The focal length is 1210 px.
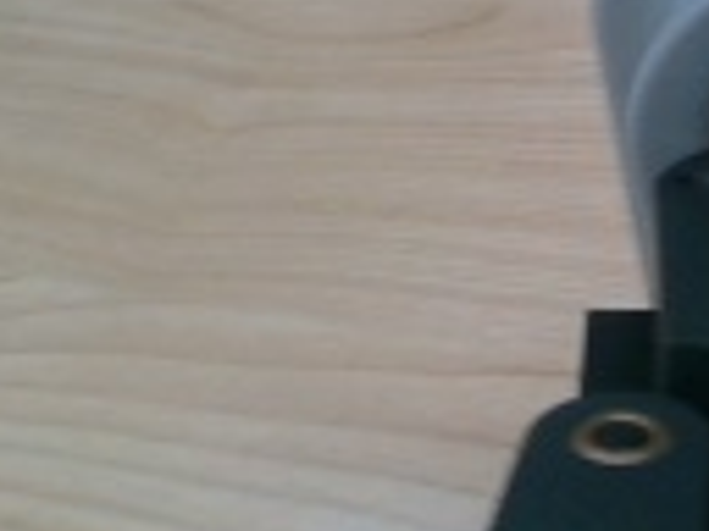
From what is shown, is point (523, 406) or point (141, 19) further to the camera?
point (141, 19)

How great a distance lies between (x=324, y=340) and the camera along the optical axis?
21.7 centimetres

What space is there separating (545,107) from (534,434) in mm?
174

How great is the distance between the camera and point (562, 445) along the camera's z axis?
7.2cm

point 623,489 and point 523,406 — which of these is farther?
point 523,406

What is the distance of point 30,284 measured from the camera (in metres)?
0.27

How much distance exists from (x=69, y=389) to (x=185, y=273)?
0.03 meters

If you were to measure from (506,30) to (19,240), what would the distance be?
11.2 centimetres

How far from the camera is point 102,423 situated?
0.23 metres

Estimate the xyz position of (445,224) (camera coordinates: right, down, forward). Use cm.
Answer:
(1.7, -0.8, 22.6)

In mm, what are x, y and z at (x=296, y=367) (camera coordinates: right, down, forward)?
(-9, 17, 215)

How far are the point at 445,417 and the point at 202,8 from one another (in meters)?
0.17

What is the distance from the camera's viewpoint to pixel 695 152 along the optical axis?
107mm

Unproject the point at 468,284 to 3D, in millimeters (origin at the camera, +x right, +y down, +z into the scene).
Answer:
(20, 3, 212)

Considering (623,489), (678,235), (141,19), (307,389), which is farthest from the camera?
(141,19)

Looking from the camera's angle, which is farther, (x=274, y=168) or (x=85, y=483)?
(x=274, y=168)

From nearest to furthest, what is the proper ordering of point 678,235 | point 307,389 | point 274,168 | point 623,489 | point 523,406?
point 623,489 → point 678,235 → point 523,406 → point 307,389 → point 274,168

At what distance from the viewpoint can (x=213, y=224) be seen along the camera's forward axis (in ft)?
0.84

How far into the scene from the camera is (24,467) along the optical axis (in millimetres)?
225

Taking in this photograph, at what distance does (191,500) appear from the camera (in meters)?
0.20

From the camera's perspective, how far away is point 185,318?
237 millimetres

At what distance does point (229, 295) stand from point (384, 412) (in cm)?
5.0

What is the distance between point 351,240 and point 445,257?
0.02 metres
